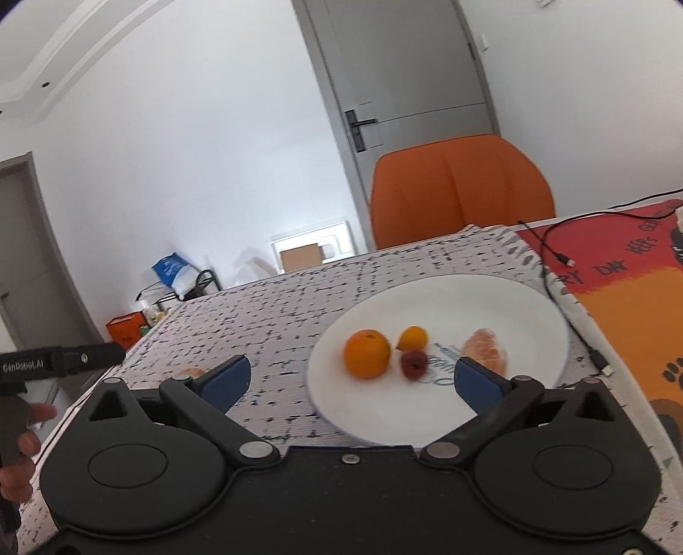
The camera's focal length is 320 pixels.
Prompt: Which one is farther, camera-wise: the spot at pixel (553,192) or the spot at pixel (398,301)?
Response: The spot at pixel (553,192)

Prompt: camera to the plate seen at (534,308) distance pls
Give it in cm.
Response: ~23.4 cm

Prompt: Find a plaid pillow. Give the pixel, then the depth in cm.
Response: There isn't a plaid pillow in this view.

